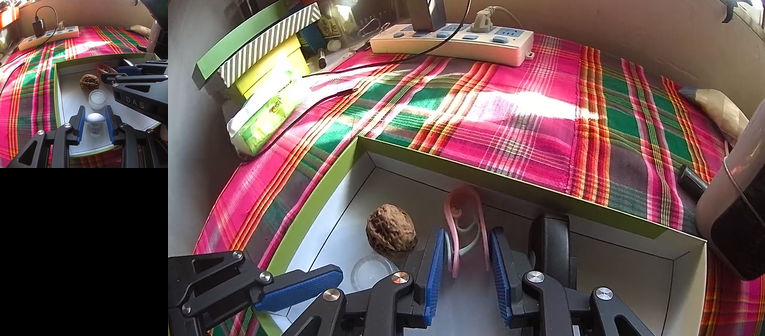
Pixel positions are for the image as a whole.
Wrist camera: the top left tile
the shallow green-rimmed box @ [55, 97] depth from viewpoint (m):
0.11
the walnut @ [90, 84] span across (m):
0.03
